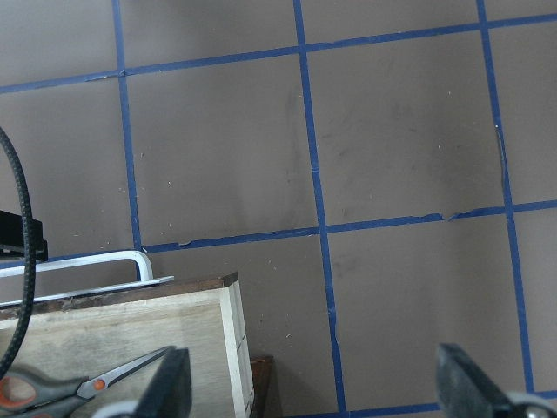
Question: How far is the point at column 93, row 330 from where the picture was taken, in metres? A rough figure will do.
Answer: 0.41 m

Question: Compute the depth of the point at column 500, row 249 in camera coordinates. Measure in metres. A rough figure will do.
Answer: 0.51 m

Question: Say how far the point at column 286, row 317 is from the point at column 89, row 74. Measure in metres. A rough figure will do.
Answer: 0.42 m

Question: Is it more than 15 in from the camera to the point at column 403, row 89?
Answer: yes

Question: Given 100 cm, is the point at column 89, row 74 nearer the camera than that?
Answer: yes

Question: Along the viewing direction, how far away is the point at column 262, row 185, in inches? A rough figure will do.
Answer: 21 in

